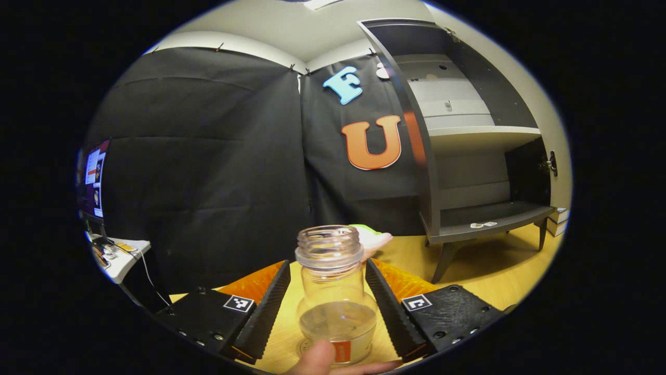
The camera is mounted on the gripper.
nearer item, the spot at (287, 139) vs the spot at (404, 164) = The spot at (404, 164)
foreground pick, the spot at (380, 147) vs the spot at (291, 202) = The spot at (380, 147)
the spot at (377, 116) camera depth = 76.1 centimeters
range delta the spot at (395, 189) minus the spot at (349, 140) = -14.1 centimeters
